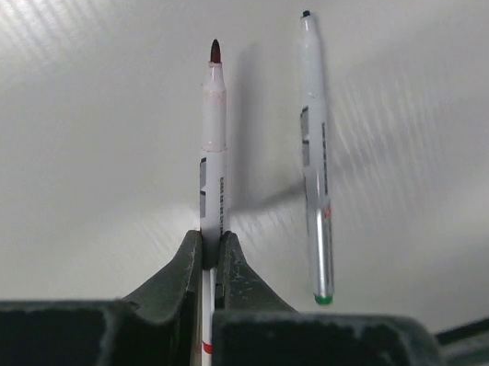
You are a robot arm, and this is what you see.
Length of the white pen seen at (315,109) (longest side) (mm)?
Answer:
Measured along its longest side, the white pen seen at (315,109) is about 126 mm.
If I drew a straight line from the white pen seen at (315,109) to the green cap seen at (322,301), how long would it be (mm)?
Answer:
The Euclidean distance from the white pen seen at (315,109) to the green cap seen at (322,301) measures 92 mm.
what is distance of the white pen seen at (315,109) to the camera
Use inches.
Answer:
The distance from the camera to the white pen seen at (315,109) is 5.3 in.
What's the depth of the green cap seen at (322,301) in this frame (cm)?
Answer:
The green cap seen at (322,301) appears at a camera distance of 17.3 cm.
